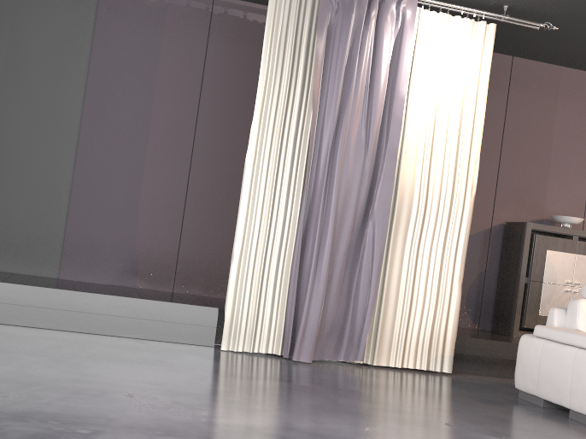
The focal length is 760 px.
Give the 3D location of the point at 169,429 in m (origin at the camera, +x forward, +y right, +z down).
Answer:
(3.11, -0.51, 0.87)

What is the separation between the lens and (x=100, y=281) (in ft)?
21.3

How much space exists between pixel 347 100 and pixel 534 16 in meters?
1.90

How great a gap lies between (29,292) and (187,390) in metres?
2.02

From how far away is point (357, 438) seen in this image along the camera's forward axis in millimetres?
3446

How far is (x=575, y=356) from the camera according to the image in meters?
4.85

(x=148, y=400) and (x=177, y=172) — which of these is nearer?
(x=148, y=400)

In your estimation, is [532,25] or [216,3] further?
[216,3]

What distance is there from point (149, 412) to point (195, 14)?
4.34m

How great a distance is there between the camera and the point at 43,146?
6410mm

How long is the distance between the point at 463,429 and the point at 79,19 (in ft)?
15.3

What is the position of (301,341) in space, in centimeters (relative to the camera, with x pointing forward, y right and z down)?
(557, 6, 90)

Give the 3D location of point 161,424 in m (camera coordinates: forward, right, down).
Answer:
(3.17, -0.56, 0.87)

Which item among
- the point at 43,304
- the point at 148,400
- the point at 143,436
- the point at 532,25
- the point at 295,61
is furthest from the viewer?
the point at 532,25

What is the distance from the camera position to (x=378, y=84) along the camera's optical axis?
19.0ft

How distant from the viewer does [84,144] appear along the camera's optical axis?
6481 mm

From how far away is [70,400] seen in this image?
3.33 meters

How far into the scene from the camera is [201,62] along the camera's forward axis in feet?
22.2

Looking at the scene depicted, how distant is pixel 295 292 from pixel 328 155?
1046 mm

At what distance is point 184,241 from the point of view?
22.0 feet

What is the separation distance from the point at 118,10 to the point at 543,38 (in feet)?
12.4

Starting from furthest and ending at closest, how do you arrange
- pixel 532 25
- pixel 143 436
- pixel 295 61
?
pixel 532 25 → pixel 295 61 → pixel 143 436
